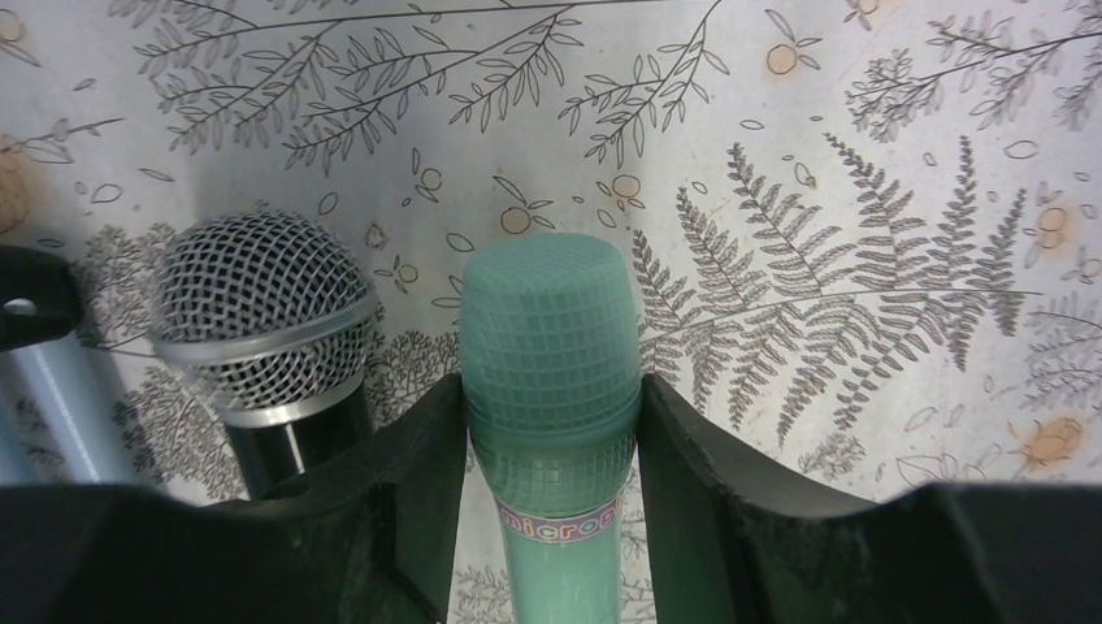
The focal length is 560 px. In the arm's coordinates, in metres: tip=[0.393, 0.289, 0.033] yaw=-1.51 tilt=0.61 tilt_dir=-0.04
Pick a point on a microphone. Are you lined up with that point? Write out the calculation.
Microphone: at (549, 334)
Spot straight below the gripper: (553, 387)
Offset right in the image ≈ -0.002 m
Offset up in the image ≈ 0.022 m
Image right, in the arm's axes = (cos(yaw), sin(yaw)) = (cos(-1.51), sin(-1.51)) = (0.061, -0.998)
Image up, in the arm's axes = (-sin(yaw), cos(yaw)) = (0.998, 0.061)
Move = offset right × image right + offset up × image up = -0.002 × (0.061, -0.998) + 0.022 × (0.998, 0.061) = (0.022, 0.003) m
Target = tip + move = (0.393, 0.289) + (0.022, 0.003) = (0.415, 0.292) m
Length of the move = √(0.022² + 0.003²) = 0.022 m
Lined up (within 0.02 m)? 0.022 ≥ 0.02, so no
